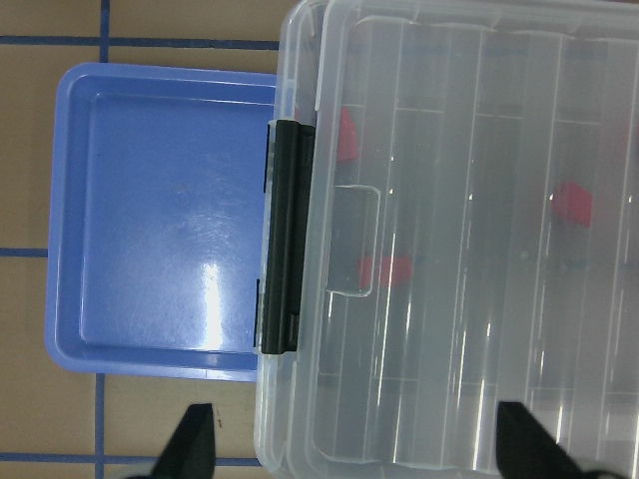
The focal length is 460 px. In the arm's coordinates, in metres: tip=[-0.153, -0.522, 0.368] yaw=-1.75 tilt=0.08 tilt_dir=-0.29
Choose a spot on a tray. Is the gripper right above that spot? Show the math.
Tray: at (159, 249)
Going straight down, the gripper lands at: (330, 285)
Offset right in the image ≈ -0.192 m
Offset up in the image ≈ 0.041 m
Image right, in the arm's axes = (cos(yaw), sin(yaw)) = (cos(-1.75), sin(-1.75)) = (-0.178, -0.984)
Image up, in the arm's axes = (-sin(yaw), cos(yaw)) = (0.984, -0.178)
Move = offset right × image right + offset up × image up = -0.192 × (-0.178, -0.984) + 0.041 × (0.984, -0.178) = (0.075, 0.182) m
Target = tip + move = (-0.153, -0.522) + (0.075, 0.182) = (-0.078, -0.340) m
Distance to move = √(0.075² + 0.182²) = 0.197 m
Lined up (within 0.02 m)? 0.197 ≥ 0.02, so no
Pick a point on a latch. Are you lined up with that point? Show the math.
Latch: at (285, 239)
Going straight down, the gripper lands at: (330, 285)
Offset right in the image ≈ -0.039 m
Offset up in the image ≈ 0.055 m
Image right, in the arm's axes = (cos(yaw), sin(yaw)) = (cos(-1.75), sin(-1.75)) = (-0.178, -0.984)
Image up, in the arm's axes = (-sin(yaw), cos(yaw)) = (0.984, -0.178)
Move = offset right × image right + offset up × image up = -0.039 × (-0.178, -0.984) + 0.055 × (0.984, -0.178) = (0.061, 0.029) m
Target = tip + move = (-0.153, -0.522) + (0.061, 0.029) = (-0.092, -0.493) m
Distance to move = √(0.061² + 0.029²) = 0.068 m
Lined up (within 0.02 m)? 0.068 ≥ 0.02, so no
